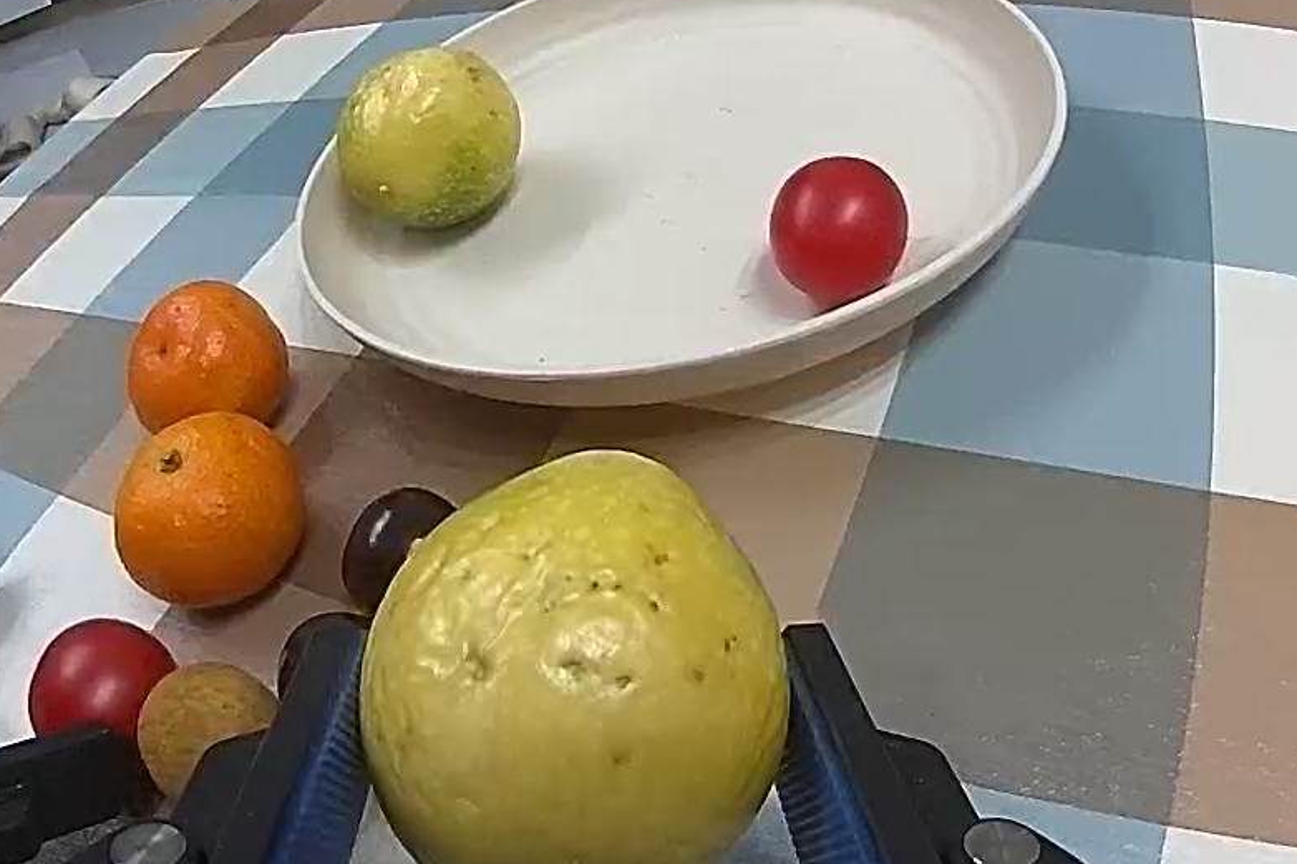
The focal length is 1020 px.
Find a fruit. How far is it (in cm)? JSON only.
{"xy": [573, 692], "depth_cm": 9.3}
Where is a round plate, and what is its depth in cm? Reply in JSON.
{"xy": [674, 85], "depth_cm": 31.7}
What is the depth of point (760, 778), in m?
0.10
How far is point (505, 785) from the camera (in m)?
0.09
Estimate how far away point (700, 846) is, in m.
0.10
